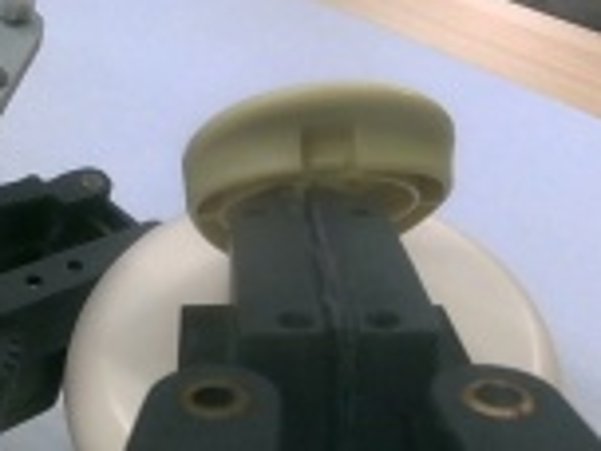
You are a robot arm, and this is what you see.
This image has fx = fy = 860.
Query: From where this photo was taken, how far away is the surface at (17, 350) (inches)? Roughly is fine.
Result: About 6 inches from the camera.
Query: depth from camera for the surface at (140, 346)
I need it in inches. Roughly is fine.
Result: I'd say 5 inches.
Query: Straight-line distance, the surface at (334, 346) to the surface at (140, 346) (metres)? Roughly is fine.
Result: roughly 0.06 metres
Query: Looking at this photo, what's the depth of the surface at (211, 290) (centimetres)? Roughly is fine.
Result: It's 14 centimetres away.
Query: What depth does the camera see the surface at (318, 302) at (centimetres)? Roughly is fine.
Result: The depth is 8 centimetres.
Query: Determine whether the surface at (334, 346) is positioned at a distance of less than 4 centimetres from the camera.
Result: no
